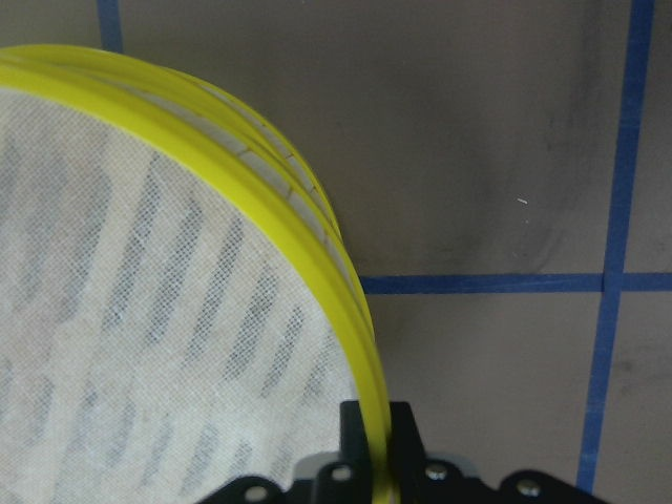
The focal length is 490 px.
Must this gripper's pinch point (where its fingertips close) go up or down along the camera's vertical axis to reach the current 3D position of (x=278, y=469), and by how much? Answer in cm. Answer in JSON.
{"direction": "down", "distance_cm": 2.9}

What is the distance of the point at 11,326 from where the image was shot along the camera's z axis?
195 millimetres

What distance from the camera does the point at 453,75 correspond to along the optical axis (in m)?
0.22

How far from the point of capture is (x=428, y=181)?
237 millimetres

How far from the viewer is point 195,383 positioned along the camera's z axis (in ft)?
0.66

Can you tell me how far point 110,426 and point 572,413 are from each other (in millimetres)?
233

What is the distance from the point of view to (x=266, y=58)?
8.89 inches

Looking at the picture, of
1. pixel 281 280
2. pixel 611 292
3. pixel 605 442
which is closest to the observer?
pixel 281 280

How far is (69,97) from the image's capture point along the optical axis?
132 millimetres

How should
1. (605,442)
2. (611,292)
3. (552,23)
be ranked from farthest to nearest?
(605,442), (611,292), (552,23)

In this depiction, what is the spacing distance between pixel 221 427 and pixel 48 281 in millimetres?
91

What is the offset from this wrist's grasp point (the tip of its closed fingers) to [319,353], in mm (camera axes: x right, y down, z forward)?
(-19, -20, 24)

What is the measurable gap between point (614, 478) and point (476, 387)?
0.10 meters

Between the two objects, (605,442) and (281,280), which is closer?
(281,280)

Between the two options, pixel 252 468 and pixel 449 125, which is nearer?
pixel 252 468

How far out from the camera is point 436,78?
0.736ft

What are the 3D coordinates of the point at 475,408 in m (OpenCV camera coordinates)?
(0.073, 0.088, 0.267)

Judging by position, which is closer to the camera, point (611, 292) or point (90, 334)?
point (90, 334)

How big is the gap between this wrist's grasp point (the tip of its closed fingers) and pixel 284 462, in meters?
0.06

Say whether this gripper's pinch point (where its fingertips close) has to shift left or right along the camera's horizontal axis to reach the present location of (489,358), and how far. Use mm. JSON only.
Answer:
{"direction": "right", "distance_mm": 68}

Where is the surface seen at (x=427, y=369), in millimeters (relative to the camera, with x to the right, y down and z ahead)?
(46, 65, 263)

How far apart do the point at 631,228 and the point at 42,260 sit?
0.26 m

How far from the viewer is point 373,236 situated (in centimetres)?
24.5

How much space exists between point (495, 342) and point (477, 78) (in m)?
0.13

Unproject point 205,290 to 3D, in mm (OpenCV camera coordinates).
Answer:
(-54, 16, 191)

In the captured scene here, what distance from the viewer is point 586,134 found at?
0.23 metres

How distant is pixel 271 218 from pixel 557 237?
169 millimetres
